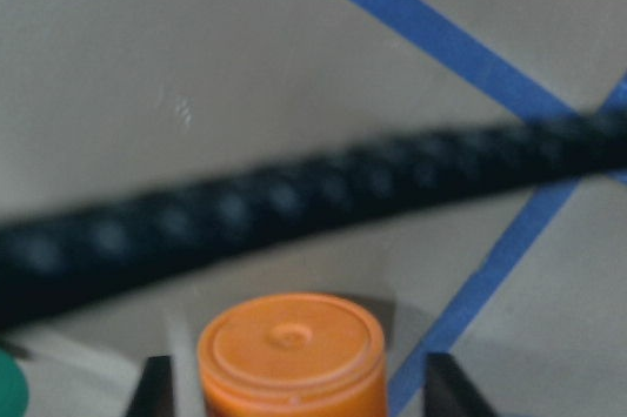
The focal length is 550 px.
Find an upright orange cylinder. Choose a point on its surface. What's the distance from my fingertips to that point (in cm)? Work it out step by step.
Where the fingertips would meet: at (296, 378), depth ≈ 16.0 cm
Upright orange cylinder: at (293, 369), depth ≈ 13.0 cm
Ahead = object depth − fingertip depth = 13.0 − 16.0 = -3.0 cm
Right of the fingertips ≈ -0.3 cm
Down from the fingertips ≈ -1.3 cm
Distance = √(ahead² + right² + down²) = √((-3.0)² + (-0.3)² + (-1.3)²) = 3.3 cm
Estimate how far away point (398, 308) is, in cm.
16.5
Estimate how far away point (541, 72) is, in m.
0.149
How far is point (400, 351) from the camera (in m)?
0.169
